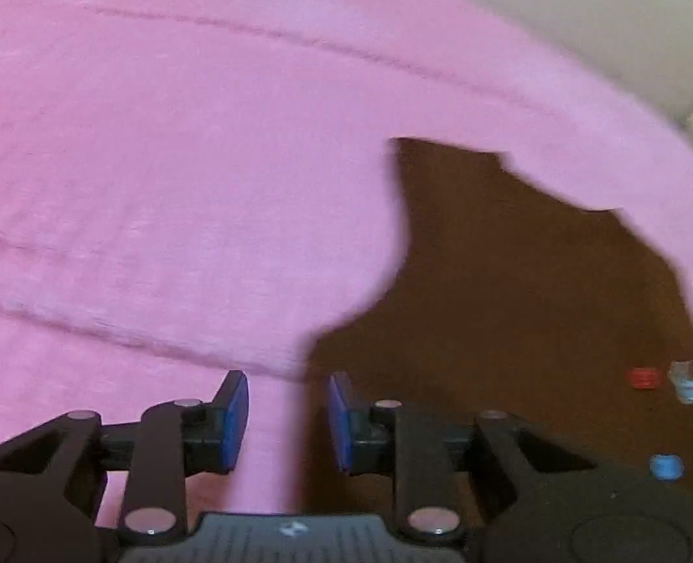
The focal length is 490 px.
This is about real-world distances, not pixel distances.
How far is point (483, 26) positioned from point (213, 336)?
0.770m

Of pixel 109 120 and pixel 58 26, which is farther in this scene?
pixel 58 26

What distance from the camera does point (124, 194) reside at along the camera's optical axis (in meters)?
0.231

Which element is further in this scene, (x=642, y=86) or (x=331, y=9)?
(x=642, y=86)

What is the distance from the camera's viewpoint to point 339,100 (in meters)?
0.366

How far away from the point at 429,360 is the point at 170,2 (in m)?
0.410

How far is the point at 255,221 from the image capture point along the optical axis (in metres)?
0.252

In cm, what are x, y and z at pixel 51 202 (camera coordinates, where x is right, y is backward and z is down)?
(-14.9, -21.0, -4.1)

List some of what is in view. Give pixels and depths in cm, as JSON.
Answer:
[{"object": "bedspread", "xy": [75, 144], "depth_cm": 23.9}, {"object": "garment", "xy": [529, 306], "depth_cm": 26.9}]

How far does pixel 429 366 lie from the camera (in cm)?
21.7

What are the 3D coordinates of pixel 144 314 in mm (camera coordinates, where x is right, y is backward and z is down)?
(-87, -195, 15)

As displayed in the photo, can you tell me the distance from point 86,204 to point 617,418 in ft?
1.042

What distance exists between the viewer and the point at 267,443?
17.8 cm

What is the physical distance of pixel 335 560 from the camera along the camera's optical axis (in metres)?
0.055

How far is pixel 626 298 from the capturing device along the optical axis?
325mm

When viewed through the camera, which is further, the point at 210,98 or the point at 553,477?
the point at 210,98

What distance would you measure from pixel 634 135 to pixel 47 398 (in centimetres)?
88.9

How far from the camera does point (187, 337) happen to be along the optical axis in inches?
7.73
